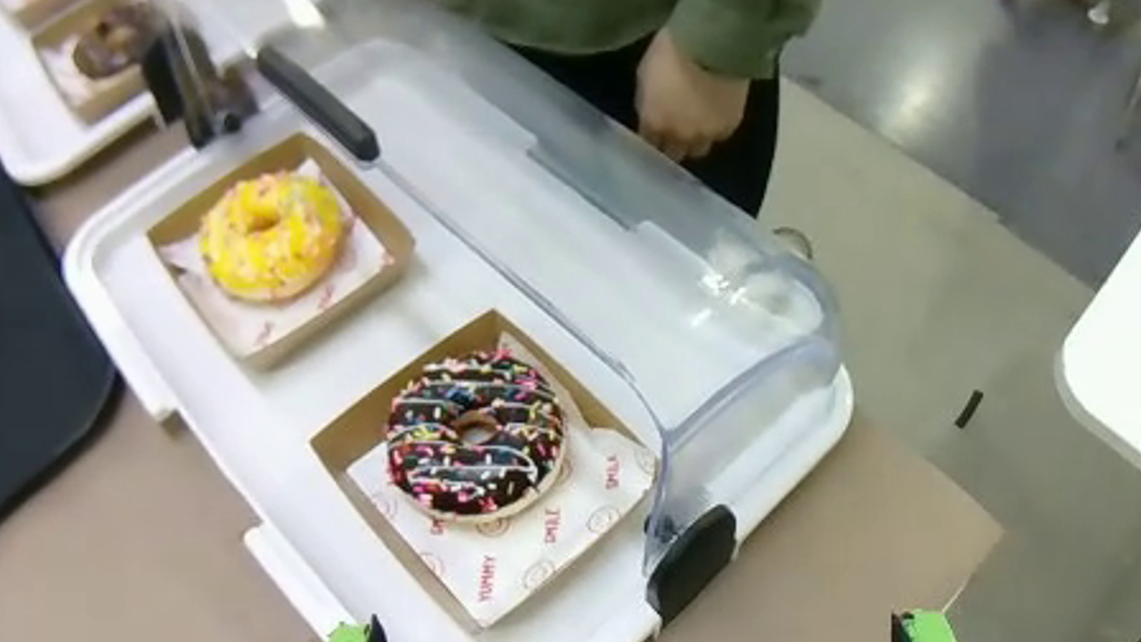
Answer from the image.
<question>To start with the leftmost of the two items in the image, which should the arm pick up, the yellow donut at (271,238) or the sprinkled chocolate donut at (474,429)?</question>
<answer>the yellow donut</answer>
<question>If the robot clears objects from right to left in the image, which does it pick first, the sprinkled chocolate donut at (474,429) or the yellow donut at (271,238)?</question>
<answer>the sprinkled chocolate donut</answer>
<question>If you slide a card upward over the picture from the bottom, which of the sprinkled chocolate donut at (474,429) or the yellow donut at (271,238) disappears later?</question>
<answer>the yellow donut</answer>
